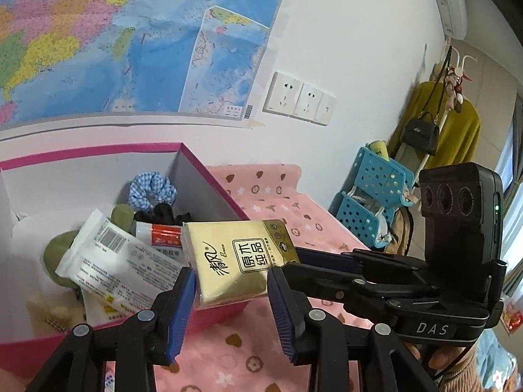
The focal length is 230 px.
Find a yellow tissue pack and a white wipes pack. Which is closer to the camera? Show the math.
Yellow tissue pack: pixel (235, 258), depth ≈ 12.3 cm
White wipes pack: pixel (115, 262), depth ≈ 19.6 cm
Compare the depths: 12.3 < 19.6
Closer: yellow tissue pack
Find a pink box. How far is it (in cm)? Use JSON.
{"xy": [86, 153], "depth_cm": 25.6}
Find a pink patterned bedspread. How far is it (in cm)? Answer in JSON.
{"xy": [231, 378], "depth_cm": 19.5}
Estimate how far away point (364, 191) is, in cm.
82.4
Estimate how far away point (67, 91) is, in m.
0.21
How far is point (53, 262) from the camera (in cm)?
17.2
